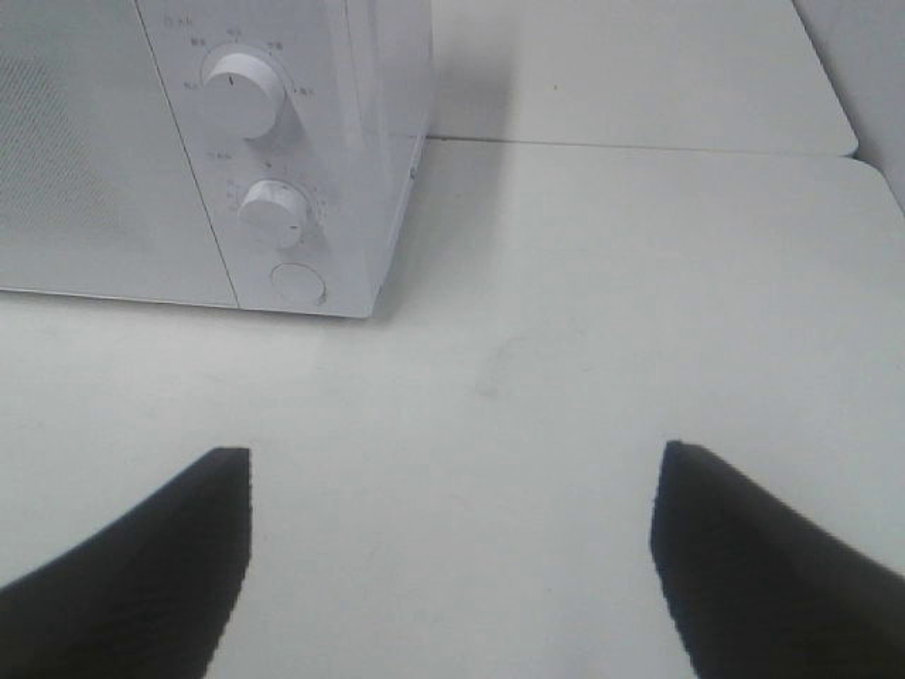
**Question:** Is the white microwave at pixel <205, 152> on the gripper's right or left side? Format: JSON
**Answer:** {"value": "left"}

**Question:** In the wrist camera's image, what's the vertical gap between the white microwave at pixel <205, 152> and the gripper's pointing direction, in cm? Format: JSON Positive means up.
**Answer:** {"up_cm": 1.6}

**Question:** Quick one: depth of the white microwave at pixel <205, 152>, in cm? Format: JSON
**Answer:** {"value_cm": 38.7}

